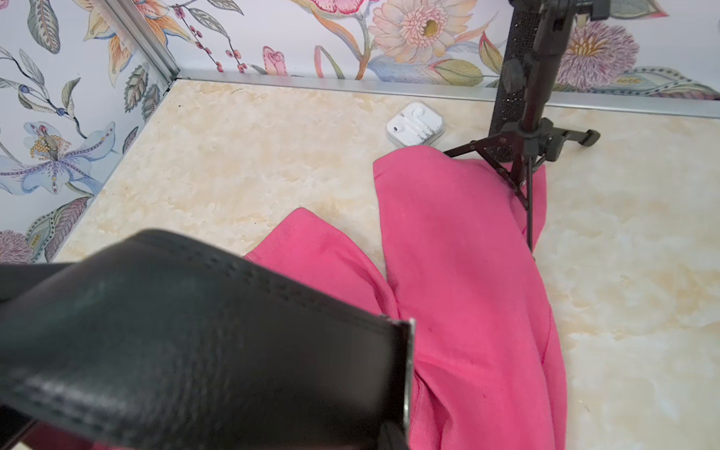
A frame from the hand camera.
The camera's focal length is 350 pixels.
Point [680, 105] sits 42.1 centimetres from the camera.
Point [407, 372] has a depth from the camera of 9.3 centimetres.
Point [203, 327] and point [393, 156] differ in depth, and the closer of them is point [203, 327].
The real-world distance between point [680, 105] and point [412, 204] is approximately 30.0 centimetres.
Seen from the camera, point [475, 408] lies at a depth of 29.7 centimetres.
Of point [412, 204] and point [283, 53], the one in front from the camera's view is point [412, 204].
A straight line from point [283, 53] to point [393, 156] would be 29.7 centimetres long.
